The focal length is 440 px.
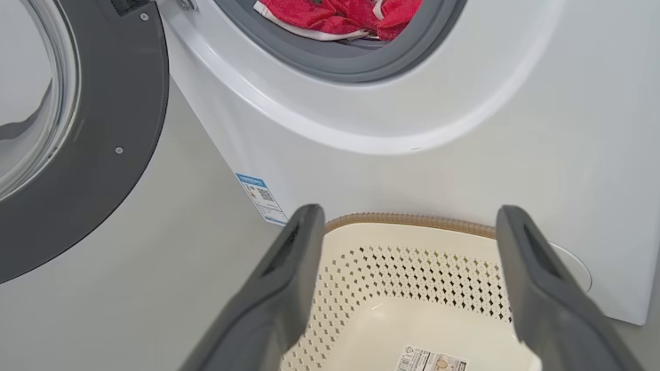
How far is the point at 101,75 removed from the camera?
46.6cm

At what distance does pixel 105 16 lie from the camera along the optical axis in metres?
0.446

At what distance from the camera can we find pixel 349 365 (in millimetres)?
533

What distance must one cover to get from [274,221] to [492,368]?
0.431 meters

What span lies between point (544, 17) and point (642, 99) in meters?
0.085

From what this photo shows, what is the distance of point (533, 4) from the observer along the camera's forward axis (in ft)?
0.892

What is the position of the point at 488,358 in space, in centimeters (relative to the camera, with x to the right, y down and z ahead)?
(17.2, 18.9, 47.1)

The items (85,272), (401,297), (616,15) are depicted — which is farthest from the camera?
(85,272)

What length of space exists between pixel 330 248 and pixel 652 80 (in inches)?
14.96

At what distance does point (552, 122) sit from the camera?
1.017 feet

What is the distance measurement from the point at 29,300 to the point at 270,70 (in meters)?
0.652

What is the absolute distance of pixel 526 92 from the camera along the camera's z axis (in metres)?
0.305

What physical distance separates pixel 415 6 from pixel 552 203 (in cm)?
22.1

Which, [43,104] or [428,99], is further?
[43,104]

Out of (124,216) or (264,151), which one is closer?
(264,151)

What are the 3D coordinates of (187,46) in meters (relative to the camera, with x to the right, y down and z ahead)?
(-0.169, -0.166, 0.536)

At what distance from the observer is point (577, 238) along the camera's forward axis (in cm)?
37.8

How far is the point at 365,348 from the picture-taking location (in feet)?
1.774

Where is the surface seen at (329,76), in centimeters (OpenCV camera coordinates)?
(-0.1, -11.2, 44.7)

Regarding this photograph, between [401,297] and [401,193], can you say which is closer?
[401,193]

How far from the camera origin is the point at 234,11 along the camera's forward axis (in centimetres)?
47.1

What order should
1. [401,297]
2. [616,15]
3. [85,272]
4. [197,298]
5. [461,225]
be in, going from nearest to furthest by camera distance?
[616,15] → [461,225] → [401,297] → [197,298] → [85,272]

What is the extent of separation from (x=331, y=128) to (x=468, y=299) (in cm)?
25.7
